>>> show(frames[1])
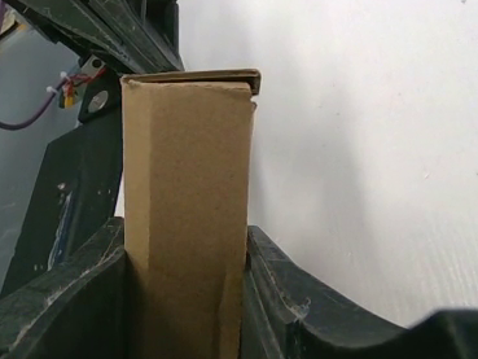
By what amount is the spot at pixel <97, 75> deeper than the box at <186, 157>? 47.1 centimeters
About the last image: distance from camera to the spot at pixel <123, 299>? 11.6 centimeters
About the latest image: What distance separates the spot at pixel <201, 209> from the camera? 11.2 centimeters
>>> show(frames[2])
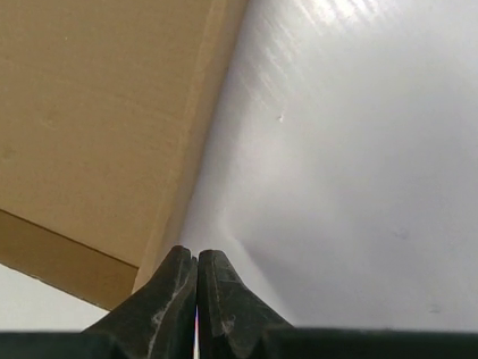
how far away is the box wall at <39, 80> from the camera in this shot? 17.8 centimeters
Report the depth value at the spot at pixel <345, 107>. 15.8 centimeters
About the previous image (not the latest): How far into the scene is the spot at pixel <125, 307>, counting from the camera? 11.5 centimeters
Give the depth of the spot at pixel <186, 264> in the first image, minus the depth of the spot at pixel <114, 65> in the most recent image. -5.7 centimeters
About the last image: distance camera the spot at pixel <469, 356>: 3.3 centimeters
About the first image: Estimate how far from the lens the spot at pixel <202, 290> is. 11.4 centimeters
